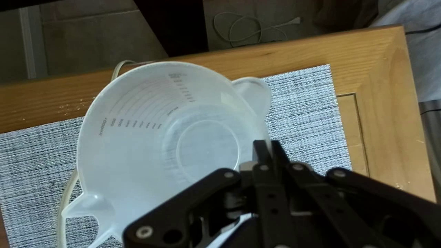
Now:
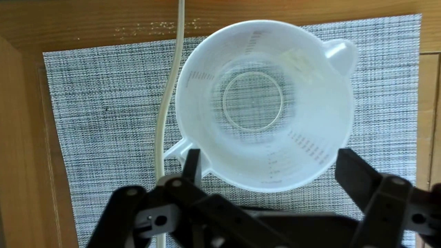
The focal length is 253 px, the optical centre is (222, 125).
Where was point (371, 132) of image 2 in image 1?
hidden
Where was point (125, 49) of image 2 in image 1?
[69, 123]
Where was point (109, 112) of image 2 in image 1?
[56, 186]
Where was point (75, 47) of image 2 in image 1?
[21, 127]
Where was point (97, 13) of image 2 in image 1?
[41, 94]
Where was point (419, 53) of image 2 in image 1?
[336, 96]
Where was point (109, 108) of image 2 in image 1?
[56, 182]
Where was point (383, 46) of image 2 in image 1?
[304, 94]
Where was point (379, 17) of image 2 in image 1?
[295, 70]
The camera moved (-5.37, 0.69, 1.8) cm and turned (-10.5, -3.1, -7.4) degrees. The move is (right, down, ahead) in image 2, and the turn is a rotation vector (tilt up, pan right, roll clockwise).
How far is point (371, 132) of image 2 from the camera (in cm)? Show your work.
Same point in image 1: hidden, so can't triangulate
Depth ≈ 30.7 cm
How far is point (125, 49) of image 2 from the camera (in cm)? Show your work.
Same point in image 1: (69, 123)
Lens distortion: small
Corrected for the turn = (69, 123) rotated by (10.5, 3.1, 7.4) degrees = (88, 58)
Shift in x = 88 − 125 = -37 px
Pixels from centre = 88 − 222 = -134 px
Depth = (focal length × move right − pixels from centre × move ahead) / shift = (253 × (-5.37) − (-134) × 1.8) / (-37) = (-1358.61 − (-241.2)) / (-37) = -1117.41 / (-37) = 30.2 cm
